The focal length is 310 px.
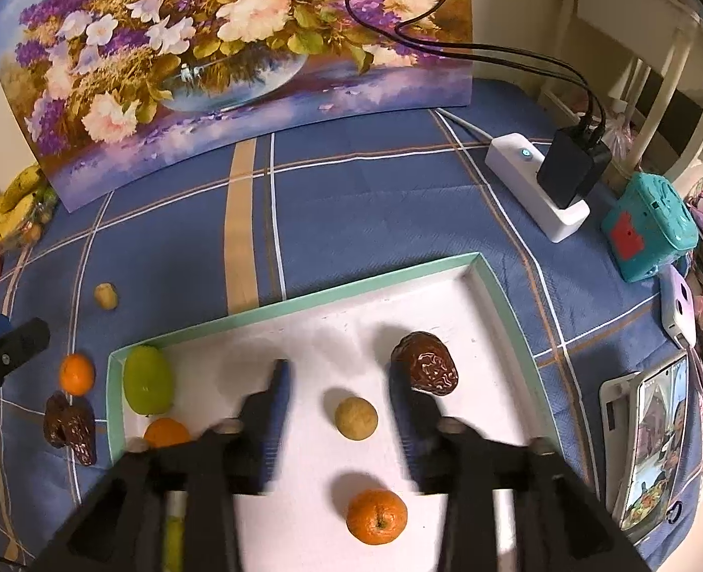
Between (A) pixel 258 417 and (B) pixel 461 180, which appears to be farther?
(B) pixel 461 180

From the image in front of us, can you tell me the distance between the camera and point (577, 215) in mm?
215

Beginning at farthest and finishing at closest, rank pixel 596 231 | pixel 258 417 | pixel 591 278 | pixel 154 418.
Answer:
pixel 596 231, pixel 591 278, pixel 154 418, pixel 258 417

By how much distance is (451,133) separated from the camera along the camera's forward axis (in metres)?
0.302

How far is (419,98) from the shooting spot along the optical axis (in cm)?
31.2

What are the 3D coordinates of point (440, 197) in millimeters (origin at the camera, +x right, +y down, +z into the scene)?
(79, -77, 258)

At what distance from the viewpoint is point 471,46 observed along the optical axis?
0.260m

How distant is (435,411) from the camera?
8.4cm

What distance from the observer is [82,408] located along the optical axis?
174 millimetres

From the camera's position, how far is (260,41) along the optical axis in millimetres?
231

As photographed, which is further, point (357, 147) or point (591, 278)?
point (357, 147)

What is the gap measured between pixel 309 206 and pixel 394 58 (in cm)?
20.1

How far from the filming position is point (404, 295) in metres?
0.218

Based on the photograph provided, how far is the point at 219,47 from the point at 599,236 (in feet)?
1.398

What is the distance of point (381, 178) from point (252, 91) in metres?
0.174

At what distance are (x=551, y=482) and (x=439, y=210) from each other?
0.754ft

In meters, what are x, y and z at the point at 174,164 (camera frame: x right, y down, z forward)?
(-0.216, -0.151, 0.315)

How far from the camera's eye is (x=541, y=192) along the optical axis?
0.745 feet

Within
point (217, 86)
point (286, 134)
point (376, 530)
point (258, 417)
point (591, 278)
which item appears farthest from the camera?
point (286, 134)

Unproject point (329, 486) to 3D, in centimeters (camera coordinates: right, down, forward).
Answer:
(-1.2, 12.5, 16.3)

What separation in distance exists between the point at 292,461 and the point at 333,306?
0.107 metres

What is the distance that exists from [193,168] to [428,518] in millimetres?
395

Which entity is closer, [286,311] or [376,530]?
[376,530]
